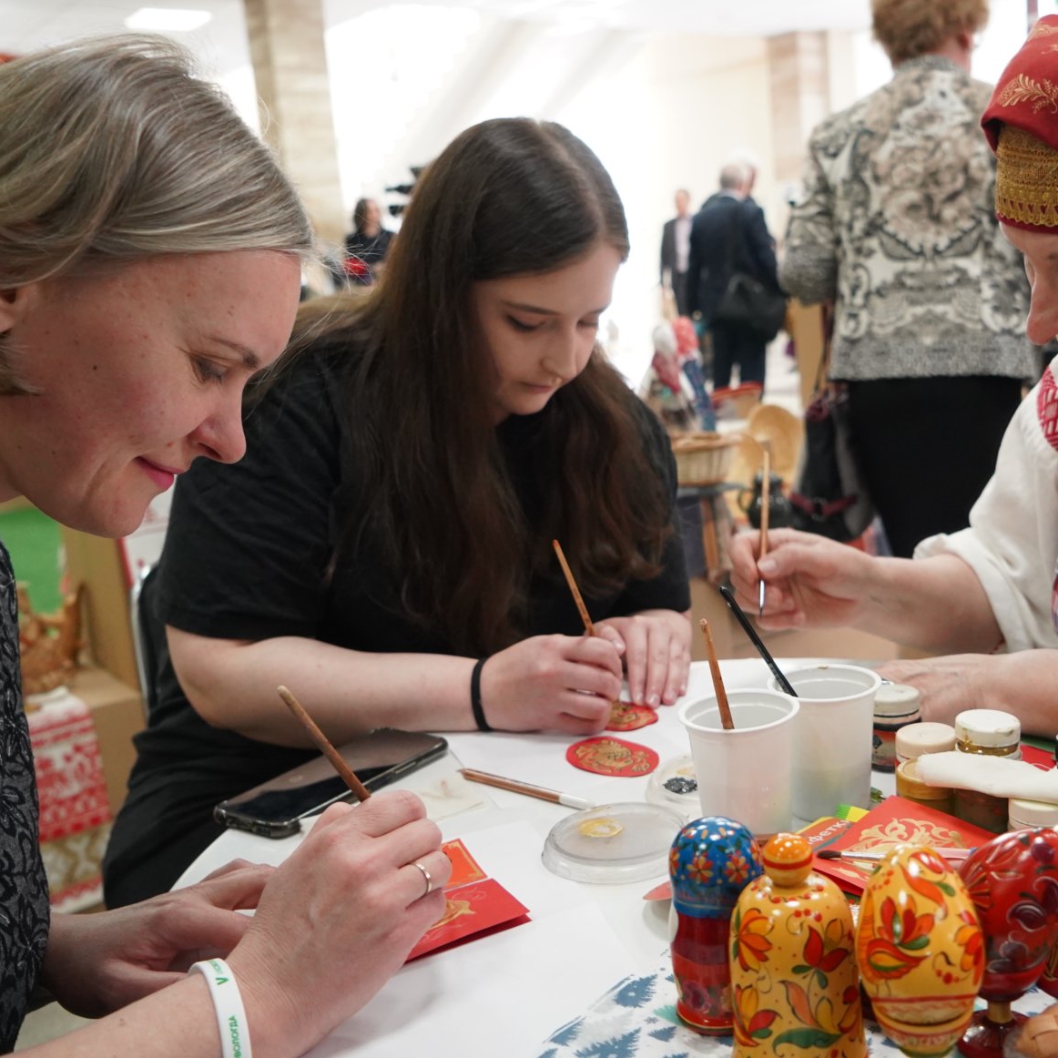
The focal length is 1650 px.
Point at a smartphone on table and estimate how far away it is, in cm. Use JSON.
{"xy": [326, 782], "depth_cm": 108.5}
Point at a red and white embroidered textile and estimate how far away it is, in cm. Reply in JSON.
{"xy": [69, 798], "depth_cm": 196.6}
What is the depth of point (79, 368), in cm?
83.1
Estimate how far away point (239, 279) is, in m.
0.87
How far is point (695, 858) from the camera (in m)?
0.75
